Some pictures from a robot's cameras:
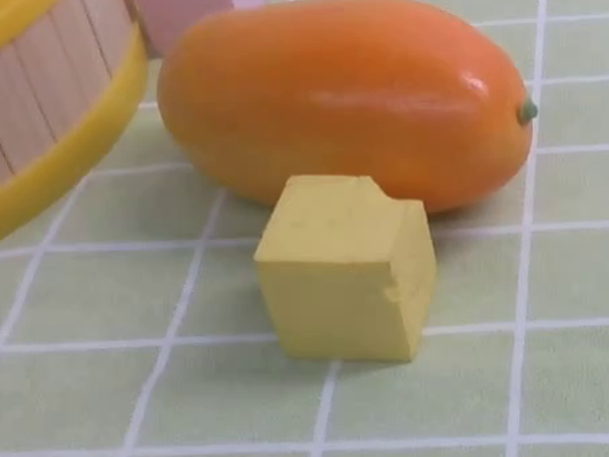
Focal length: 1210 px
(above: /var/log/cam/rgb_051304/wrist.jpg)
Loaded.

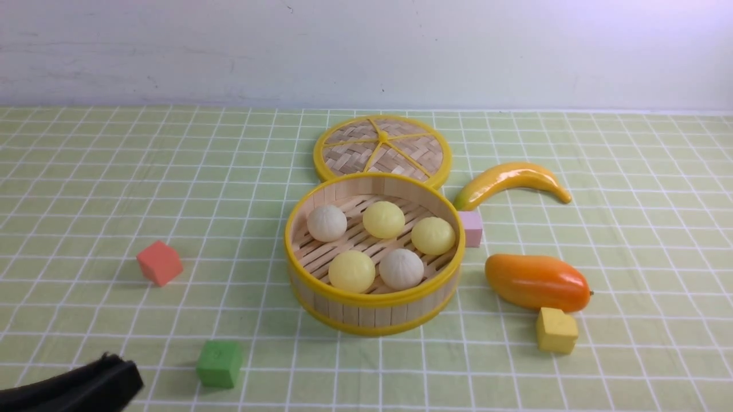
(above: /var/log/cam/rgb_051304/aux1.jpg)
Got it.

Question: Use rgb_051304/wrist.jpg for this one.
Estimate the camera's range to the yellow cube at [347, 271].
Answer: Roughly 298 millimetres.

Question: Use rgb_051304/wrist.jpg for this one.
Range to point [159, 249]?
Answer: 375 millimetres from the camera.

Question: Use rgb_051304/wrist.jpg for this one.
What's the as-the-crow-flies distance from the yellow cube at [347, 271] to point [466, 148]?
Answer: About 53 millimetres, straight-line.

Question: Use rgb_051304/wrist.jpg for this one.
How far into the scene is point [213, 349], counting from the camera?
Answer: Around 337 millimetres.

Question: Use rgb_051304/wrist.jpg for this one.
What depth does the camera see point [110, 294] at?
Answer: The depth is 364 millimetres.

